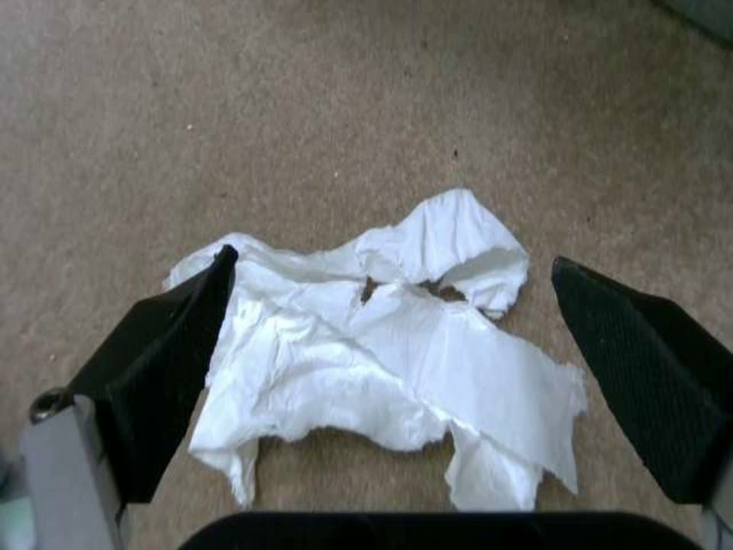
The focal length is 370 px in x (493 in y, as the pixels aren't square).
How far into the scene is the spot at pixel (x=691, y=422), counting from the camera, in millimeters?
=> approximately 72 mm
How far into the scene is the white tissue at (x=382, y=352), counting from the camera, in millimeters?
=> approximately 187 mm
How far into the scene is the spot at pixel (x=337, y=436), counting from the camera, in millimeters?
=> approximately 195 mm
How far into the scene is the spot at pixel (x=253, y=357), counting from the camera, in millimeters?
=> approximately 193 mm
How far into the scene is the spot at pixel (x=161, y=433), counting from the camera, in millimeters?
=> approximately 80 mm
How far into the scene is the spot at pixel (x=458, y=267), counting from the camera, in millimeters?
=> approximately 201 mm
